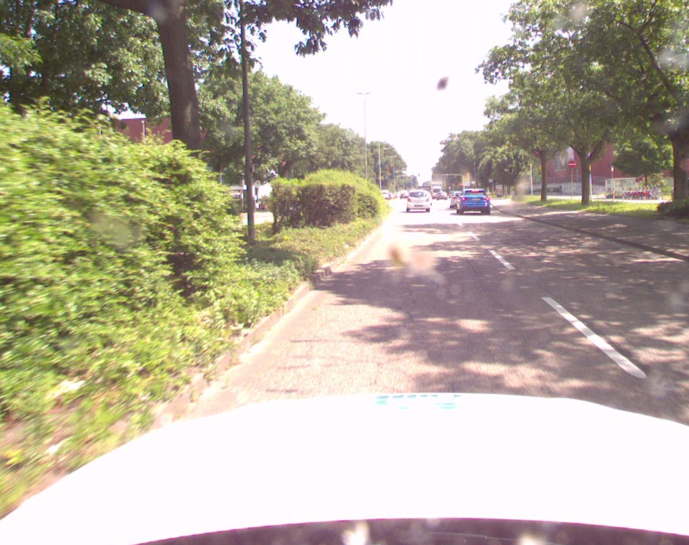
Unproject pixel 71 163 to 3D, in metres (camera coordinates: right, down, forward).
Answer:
(-2.00, -0.83, 4.26)

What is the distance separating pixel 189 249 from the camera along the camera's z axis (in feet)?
20.1

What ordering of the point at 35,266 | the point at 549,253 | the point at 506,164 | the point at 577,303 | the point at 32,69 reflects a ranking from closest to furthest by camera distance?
the point at 35,266, the point at 577,303, the point at 549,253, the point at 32,69, the point at 506,164

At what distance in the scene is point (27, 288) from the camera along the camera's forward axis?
11.7ft

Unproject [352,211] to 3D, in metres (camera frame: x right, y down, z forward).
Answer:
(0.36, -2.09, 18.59)

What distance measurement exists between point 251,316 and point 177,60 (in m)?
5.14

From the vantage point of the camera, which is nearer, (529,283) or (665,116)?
(529,283)

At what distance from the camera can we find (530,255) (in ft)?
39.0

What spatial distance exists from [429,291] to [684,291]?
361 centimetres

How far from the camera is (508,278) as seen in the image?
8.97 meters

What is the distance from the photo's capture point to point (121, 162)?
4880mm

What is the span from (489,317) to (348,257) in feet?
21.0

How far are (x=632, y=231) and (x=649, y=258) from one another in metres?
4.97

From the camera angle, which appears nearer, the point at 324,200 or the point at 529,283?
the point at 529,283

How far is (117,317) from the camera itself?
4.73 metres

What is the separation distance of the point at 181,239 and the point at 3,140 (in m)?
2.52

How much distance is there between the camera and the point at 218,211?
6572 millimetres

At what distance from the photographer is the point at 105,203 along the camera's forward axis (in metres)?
4.53

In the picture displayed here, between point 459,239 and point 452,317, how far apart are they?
10.1 meters

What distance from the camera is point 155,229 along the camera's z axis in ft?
18.9

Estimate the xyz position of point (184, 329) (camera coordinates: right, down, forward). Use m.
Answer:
(-1.24, 0.42, 4.67)

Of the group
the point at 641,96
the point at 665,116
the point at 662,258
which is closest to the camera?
the point at 662,258

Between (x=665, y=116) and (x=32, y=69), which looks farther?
(x=32, y=69)
